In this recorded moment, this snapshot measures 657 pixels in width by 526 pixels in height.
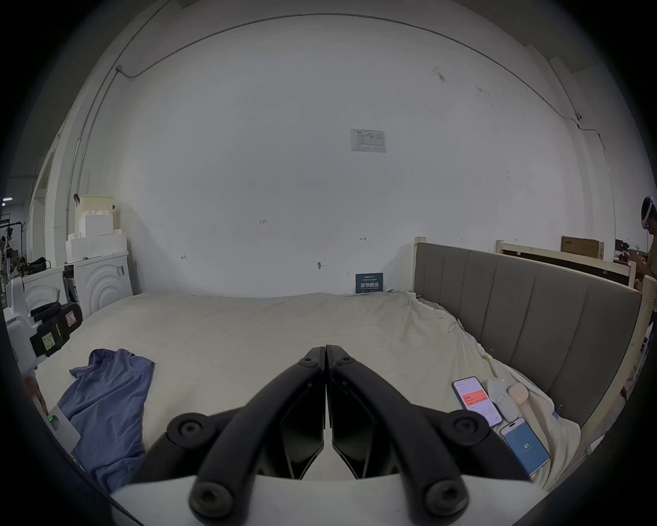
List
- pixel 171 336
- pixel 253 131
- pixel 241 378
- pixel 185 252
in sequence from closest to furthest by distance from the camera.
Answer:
pixel 241 378, pixel 171 336, pixel 253 131, pixel 185 252

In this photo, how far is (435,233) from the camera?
1162mm

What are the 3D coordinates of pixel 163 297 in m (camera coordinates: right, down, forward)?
(-1.130, 0.231, 1.001)

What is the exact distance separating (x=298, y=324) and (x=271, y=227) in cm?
63.2

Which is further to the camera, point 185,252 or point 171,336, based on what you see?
point 185,252

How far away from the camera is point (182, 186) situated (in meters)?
1.06

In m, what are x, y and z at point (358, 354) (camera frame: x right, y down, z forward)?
(0.092, 0.277, 0.551)

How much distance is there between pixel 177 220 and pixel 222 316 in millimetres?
855

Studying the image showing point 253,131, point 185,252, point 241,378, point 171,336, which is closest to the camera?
point 241,378

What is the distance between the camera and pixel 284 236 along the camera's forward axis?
114.4 cm

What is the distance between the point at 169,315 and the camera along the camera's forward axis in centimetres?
75.0

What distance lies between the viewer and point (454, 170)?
42.79 inches

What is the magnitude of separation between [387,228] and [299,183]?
0.60 meters

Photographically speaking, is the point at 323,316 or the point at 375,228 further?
the point at 375,228

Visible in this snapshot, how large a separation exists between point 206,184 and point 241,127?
0.45 m

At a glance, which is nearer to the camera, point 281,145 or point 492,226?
point 281,145

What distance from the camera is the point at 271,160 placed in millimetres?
1064

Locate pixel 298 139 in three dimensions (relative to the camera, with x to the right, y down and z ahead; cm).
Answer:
(-18.9, -77.4, 104.5)

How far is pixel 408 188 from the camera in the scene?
111.2 cm

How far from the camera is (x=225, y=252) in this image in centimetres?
114.7

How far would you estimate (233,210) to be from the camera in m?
1.11

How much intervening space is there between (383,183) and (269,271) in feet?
2.93

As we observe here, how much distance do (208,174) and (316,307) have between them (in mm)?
1113
